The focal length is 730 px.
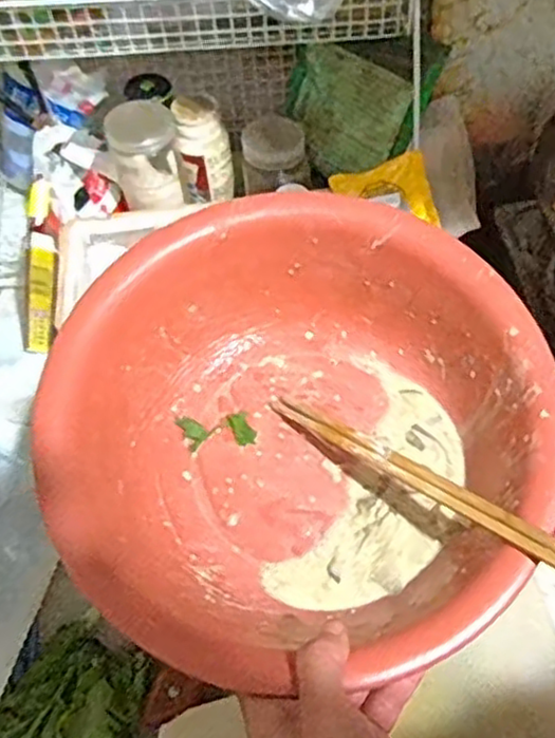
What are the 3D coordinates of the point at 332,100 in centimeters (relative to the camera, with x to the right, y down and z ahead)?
(5.3, -24.1, 68.5)

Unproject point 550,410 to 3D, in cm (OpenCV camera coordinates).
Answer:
(15.1, 2.4, 38.8)

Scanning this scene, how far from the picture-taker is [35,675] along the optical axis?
481 millimetres

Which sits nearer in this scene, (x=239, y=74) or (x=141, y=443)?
(x=141, y=443)

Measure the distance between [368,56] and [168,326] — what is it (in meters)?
0.35

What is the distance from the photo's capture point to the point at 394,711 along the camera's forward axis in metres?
0.34

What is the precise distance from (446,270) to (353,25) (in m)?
0.28

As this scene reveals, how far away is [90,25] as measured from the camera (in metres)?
0.59

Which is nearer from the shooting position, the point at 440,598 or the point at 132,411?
the point at 440,598

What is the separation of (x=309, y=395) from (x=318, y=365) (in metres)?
0.02

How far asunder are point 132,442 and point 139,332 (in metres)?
0.07

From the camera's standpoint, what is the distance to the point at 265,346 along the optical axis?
1.623 ft

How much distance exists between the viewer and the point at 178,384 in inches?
18.84

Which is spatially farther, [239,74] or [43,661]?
[239,74]

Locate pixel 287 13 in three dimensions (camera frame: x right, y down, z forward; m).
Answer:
(0.009, -0.233, 0.506)

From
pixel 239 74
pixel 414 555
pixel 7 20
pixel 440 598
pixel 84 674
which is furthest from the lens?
pixel 239 74

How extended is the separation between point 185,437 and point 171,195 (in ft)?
0.84

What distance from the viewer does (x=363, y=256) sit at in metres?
0.45

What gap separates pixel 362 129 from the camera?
2.194ft

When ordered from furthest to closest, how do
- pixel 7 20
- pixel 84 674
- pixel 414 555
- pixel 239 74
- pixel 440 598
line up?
pixel 239 74, pixel 7 20, pixel 84 674, pixel 414 555, pixel 440 598

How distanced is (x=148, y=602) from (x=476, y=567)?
0.18 meters

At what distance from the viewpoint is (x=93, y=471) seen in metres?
0.40

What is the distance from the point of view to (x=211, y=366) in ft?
1.60
